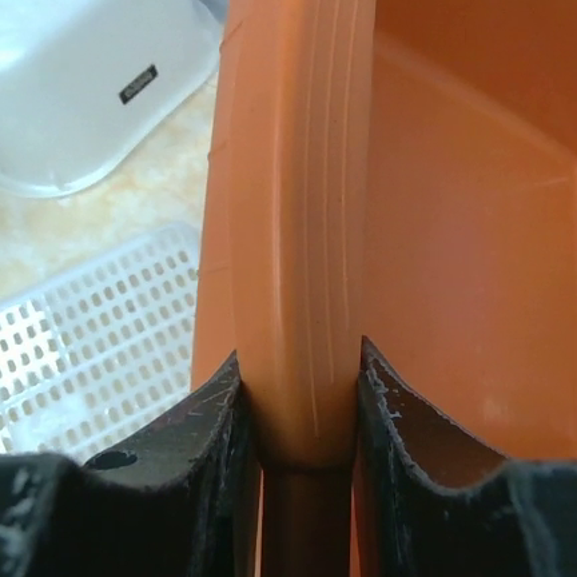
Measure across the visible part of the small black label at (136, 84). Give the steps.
Real size ≈ 4.4 cm
Edges: (120, 99), (155, 69)
Apparent size = √((155 − 120)² + (99 − 69)²) = 46 px
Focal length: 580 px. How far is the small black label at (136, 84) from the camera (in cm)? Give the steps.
Depth = focal length × real size / apparent size = 580 × 4.4 / 46 = 55.5 cm
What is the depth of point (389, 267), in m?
0.26
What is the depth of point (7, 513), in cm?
3.3
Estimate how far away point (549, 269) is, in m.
0.34
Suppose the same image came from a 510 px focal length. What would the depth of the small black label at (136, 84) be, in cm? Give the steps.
Depth = focal length × real size / apparent size = 510 × 4.4 / 46 = 48.8 cm
